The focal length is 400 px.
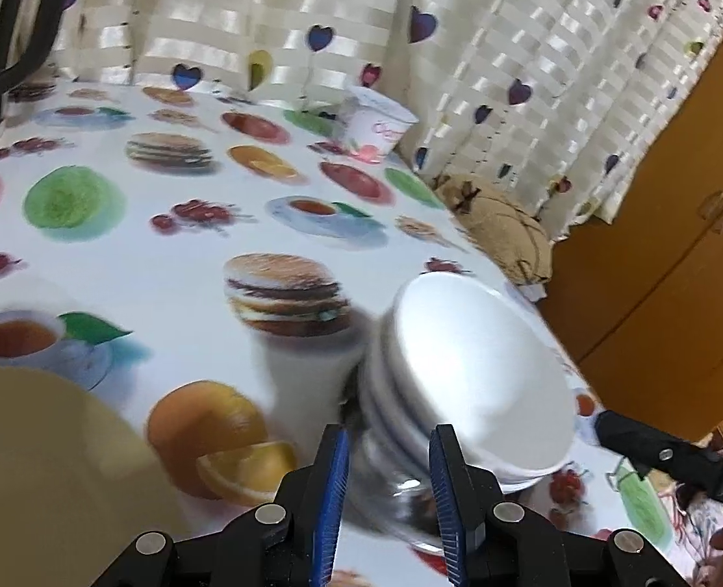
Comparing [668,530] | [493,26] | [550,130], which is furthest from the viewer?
[550,130]

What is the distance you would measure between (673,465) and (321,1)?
64.1 cm

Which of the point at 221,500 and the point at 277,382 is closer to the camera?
the point at 221,500

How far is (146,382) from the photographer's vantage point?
7.10 inches

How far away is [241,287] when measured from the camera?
26.2 cm

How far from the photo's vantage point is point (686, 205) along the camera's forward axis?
0.754 m

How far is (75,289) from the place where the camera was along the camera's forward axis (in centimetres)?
19.5

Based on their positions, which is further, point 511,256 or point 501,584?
point 511,256

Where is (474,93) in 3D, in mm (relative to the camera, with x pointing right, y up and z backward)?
(208, 391, -678)

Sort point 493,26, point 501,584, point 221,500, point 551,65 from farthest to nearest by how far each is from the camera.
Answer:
point 551,65 → point 493,26 → point 221,500 → point 501,584

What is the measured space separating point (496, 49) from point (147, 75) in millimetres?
580

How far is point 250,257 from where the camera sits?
289mm

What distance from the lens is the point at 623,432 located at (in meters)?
0.151

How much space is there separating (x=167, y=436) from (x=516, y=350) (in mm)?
182

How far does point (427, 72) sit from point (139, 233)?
495mm

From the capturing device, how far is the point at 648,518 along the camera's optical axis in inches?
10.40

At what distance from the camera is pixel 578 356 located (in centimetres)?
101.5

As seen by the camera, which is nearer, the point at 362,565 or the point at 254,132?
the point at 362,565

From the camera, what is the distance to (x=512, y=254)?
2.375ft

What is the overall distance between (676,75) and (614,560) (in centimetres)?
112.1

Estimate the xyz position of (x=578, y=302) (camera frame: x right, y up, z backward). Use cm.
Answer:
(61.4, -1.5, -101.7)

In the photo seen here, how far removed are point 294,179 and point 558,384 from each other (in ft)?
1.092

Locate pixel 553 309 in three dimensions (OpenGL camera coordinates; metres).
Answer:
(0.563, -0.038, -1.083)
